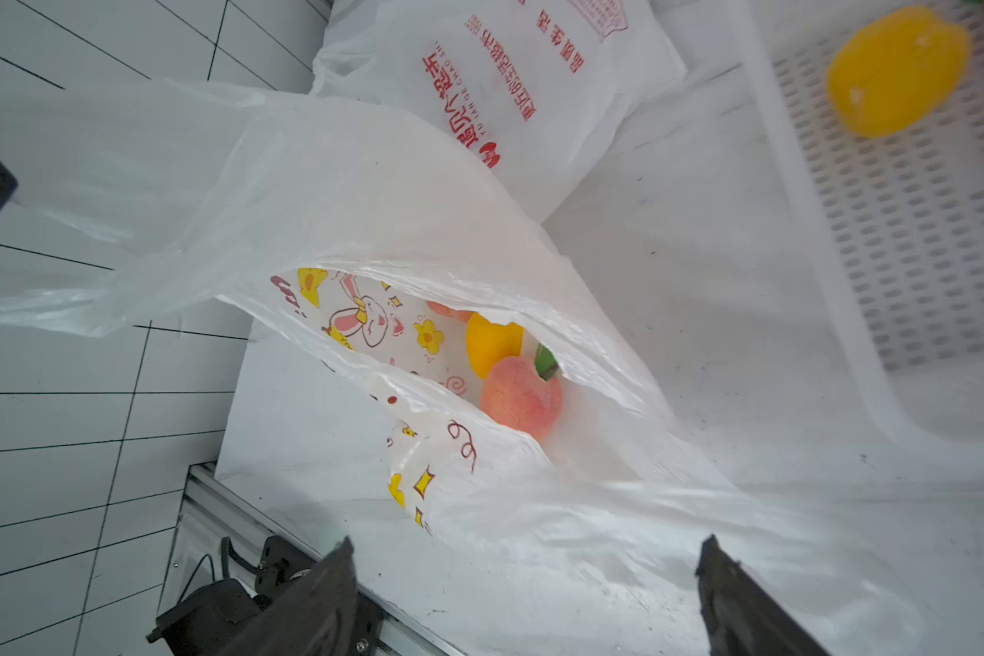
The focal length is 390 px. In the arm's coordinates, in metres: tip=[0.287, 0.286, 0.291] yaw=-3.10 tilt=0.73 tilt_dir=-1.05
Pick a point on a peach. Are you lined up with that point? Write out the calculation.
Peach: at (521, 401)
Where the gripper would land if lowered straight down: (647, 462)
Error right in the picture ~ -0.091 m
Error up in the picture ~ 0.047 m
Picture right, in the arm's axes = (cos(yaw), sin(yaw)) = (cos(-3.10), sin(-3.10)) = (-0.999, -0.042)
Picture up, in the arm's axes = (-sin(yaw), cos(yaw)) = (0.042, -0.999)
Move = error right * picture right + error up * picture up = -0.091 * (-0.999, -0.042) + 0.047 * (0.042, -0.999) = (0.093, -0.043) m
Target = tip + move = (0.287, 0.286) + (0.093, -0.043) = (0.380, 0.243) m
Length of the move = sqrt(0.093**2 + (-0.043)**2) = 0.102 m
Lined up (within 0.02 m)? 0.102 >= 0.02, so no
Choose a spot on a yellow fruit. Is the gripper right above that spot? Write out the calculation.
Yellow fruit: at (896, 70)
Where the gripper would land if lowered straight down: (647, 462)
Error right in the picture ~ 0.173 m
Error up in the picture ~ 0.241 m
Picture right, in the arm's axes = (cos(yaw), sin(yaw)) = (cos(-3.10), sin(-3.10)) = (-0.999, -0.042)
Picture up, in the arm's axes = (-sin(yaw), cos(yaw)) = (0.042, -0.999)
Move = error right * picture right + error up * picture up = 0.173 * (-0.999, -0.042) + 0.241 * (0.042, -0.999) = (-0.163, -0.248) m
Target = tip + move = (0.287, 0.286) + (-0.163, -0.248) = (0.124, 0.038) m
Length of the move = sqrt((-0.163)**2 + (-0.248)**2) = 0.297 m
Lined up (within 0.02 m)? 0.297 >= 0.02, so no
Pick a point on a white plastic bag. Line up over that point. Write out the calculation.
White plastic bag: at (529, 76)
Where the gripper would land if lowered straight down: (647, 462)
Error right in the picture ~ -0.099 m
Error up in the picture ~ 0.365 m
Picture right, in the arm's axes = (cos(yaw), sin(yaw)) = (cos(-3.10), sin(-3.10)) = (-0.999, -0.042)
Picture up, in the arm's axes = (-sin(yaw), cos(yaw)) = (0.042, -0.999)
Move = error right * picture right + error up * picture up = -0.099 * (-0.999, -0.042) + 0.365 * (0.042, -0.999) = (0.114, -0.360) m
Target = tip + move = (0.287, 0.286) + (0.114, -0.360) = (0.401, -0.074) m
Length of the move = sqrt(0.114**2 + (-0.360)**2) = 0.378 m
Already lined up (within 0.02 m)? 0.378 >= 0.02, so no
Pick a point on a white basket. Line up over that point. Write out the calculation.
White basket: at (950, 218)
Where the gripper would land if lowered straight down: (647, 462)
Error right in the picture ~ 0.216 m
Error up in the picture ~ 0.165 m
Picture right, in the arm's axes = (cos(yaw), sin(yaw)) = (cos(-3.10), sin(-3.10)) = (-0.999, -0.042)
Picture up, in the arm's axes = (-sin(yaw), cos(yaw)) = (0.042, -0.999)
Move = error right * picture right + error up * picture up = 0.216 * (-0.999, -0.042) + 0.165 * (0.042, -0.999) = (-0.209, -0.174) m
Target = tip + move = (0.287, 0.286) + (-0.209, -0.174) = (0.078, 0.112) m
Length of the move = sqrt((-0.209)**2 + (-0.174)**2) = 0.272 m
Already lined up (within 0.02 m)? 0.272 >= 0.02, so no
